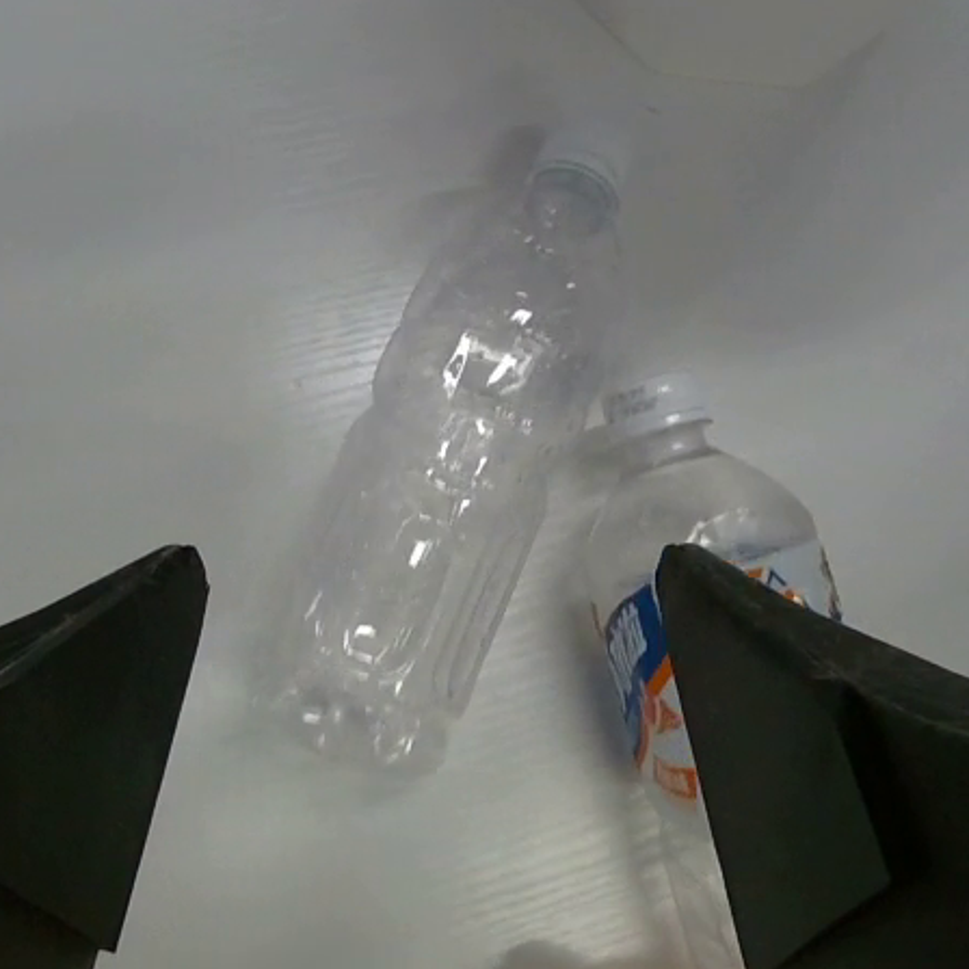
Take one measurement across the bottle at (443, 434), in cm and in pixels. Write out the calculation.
Physical size ~ 5.4 cm
Edge pixels: (373, 405), (547, 478)
Size in the image = sqrt((547 - 373)**2 + (478 - 405)**2) = 189 px
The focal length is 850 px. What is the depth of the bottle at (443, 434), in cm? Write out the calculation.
Depth = focal length * physical size / size in the image = 850 * 5.4 / 189 = 24.3 cm
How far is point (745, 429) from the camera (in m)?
0.303
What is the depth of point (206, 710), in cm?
26.2
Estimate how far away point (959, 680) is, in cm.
8.7
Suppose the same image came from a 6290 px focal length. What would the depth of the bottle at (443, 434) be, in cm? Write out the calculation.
Depth = focal length * physical size / size in the image = 6290 * 5.4 / 189 = 179.7 cm
